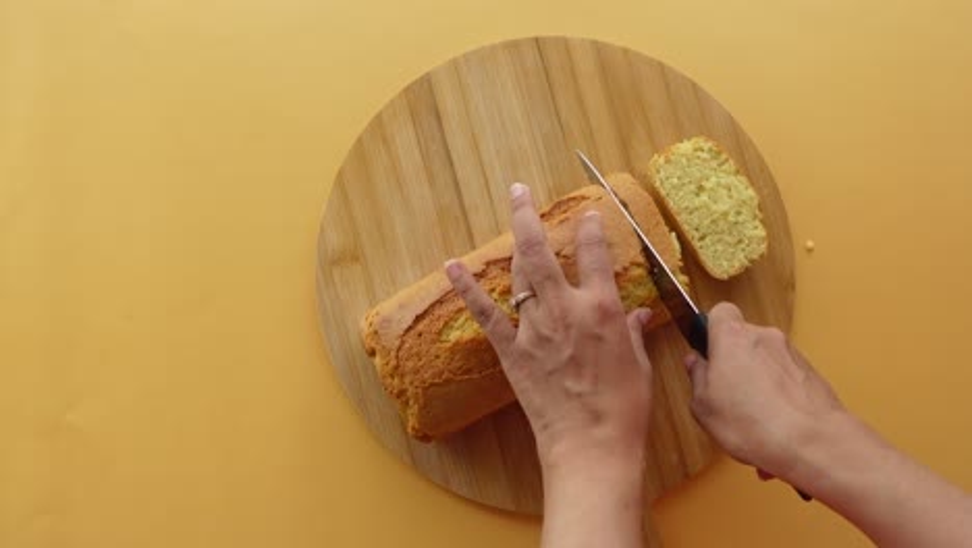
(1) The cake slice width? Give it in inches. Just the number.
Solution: 2.2
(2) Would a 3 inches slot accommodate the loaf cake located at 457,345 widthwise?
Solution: no
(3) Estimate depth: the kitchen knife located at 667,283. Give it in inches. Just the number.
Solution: 33.9
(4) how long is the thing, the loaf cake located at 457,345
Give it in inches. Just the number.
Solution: 7.8
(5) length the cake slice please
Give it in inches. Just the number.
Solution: 3.6
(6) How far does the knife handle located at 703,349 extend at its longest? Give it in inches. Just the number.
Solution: 5.0
